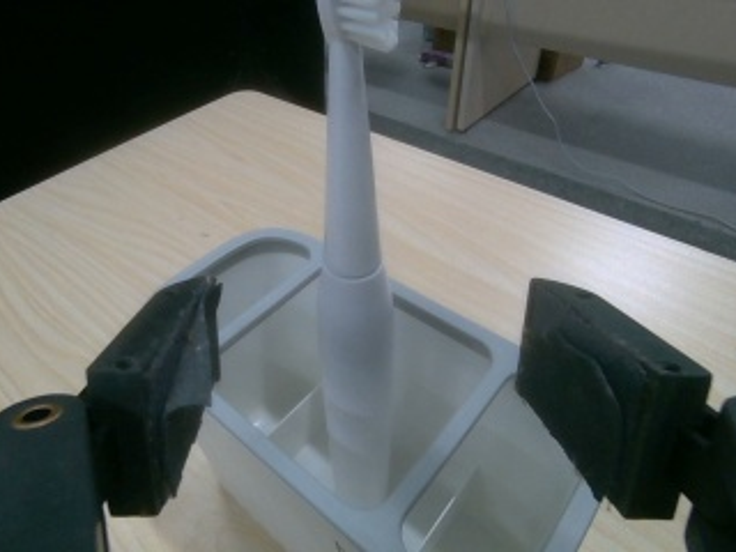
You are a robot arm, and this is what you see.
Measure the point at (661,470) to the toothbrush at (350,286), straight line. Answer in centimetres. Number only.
7.7
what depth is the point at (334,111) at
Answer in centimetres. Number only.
10.3
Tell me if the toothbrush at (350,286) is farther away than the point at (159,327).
yes
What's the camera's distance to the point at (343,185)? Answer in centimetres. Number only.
11.3
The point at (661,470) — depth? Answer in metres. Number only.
0.074
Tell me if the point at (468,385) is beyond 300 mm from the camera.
no
